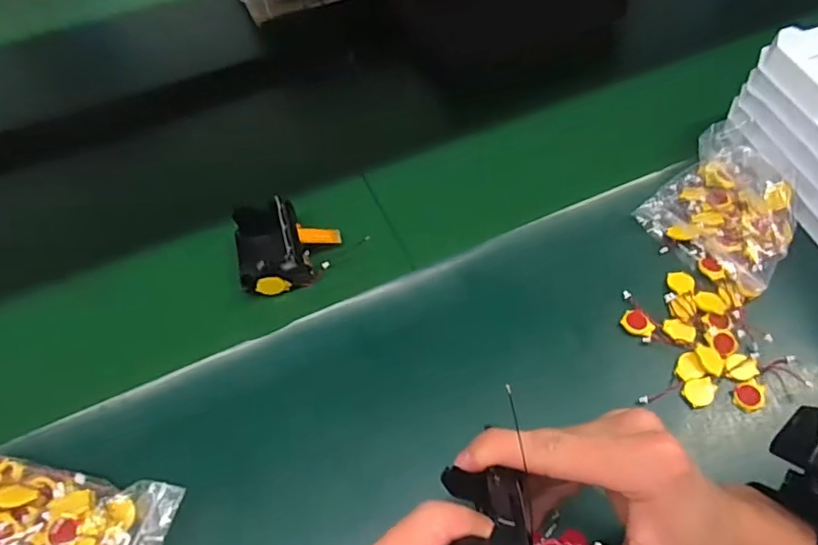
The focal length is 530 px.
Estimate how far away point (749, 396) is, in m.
0.368
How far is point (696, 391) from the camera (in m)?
0.369
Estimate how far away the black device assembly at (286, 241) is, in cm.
42.0
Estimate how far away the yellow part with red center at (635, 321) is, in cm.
39.6
